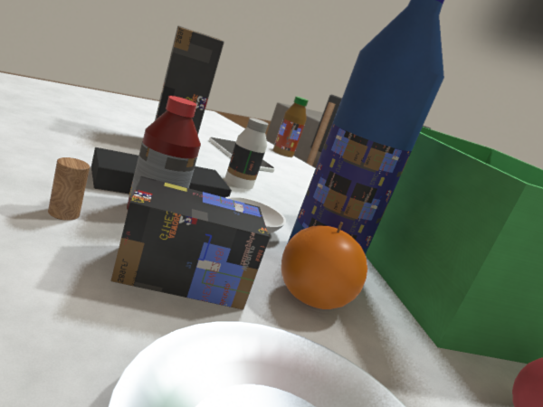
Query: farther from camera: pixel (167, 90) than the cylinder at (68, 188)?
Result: yes
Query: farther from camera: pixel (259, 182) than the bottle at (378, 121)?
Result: yes
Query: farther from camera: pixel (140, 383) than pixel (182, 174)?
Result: no
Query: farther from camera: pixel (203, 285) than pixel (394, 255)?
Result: no
